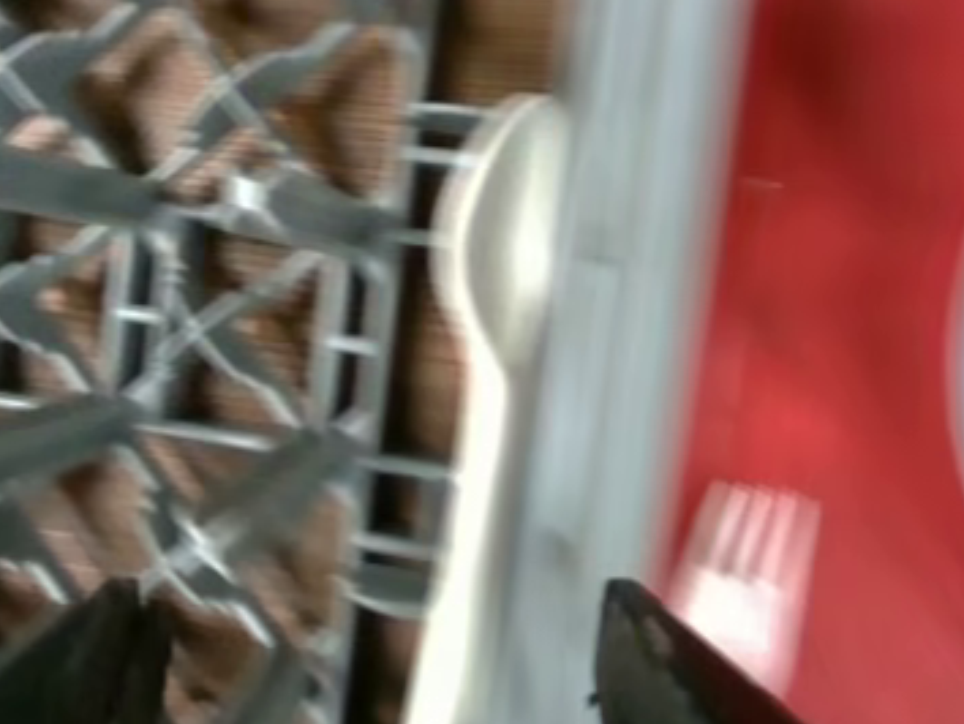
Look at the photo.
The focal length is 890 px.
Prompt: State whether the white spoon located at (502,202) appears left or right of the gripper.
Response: right

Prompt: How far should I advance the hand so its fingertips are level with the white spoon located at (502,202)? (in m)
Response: 0.097

